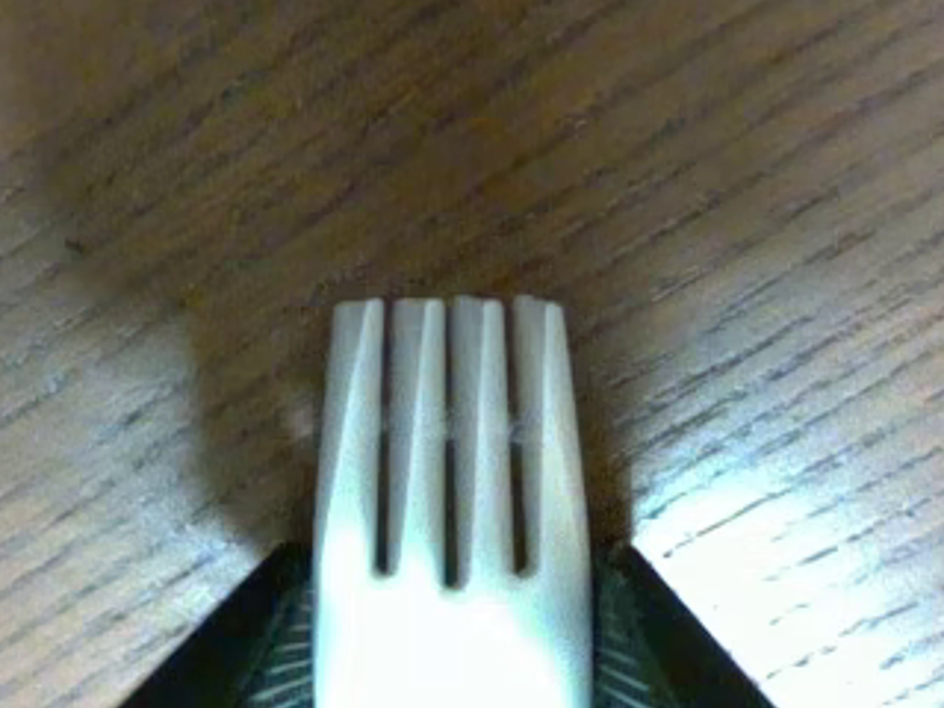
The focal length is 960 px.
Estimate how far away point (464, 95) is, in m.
0.076
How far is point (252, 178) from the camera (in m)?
0.080
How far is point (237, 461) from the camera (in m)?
0.090
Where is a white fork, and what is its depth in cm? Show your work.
Position in the image: (449, 623)
Edge pixels: (317, 550), (588, 550)
Apparent size = 588 - 317 = 271 px
True size ~ 2.4 cm
Distance from the camera = focal length * true size / apparent size = 960 * 2.4 / 271 = 8.5 cm
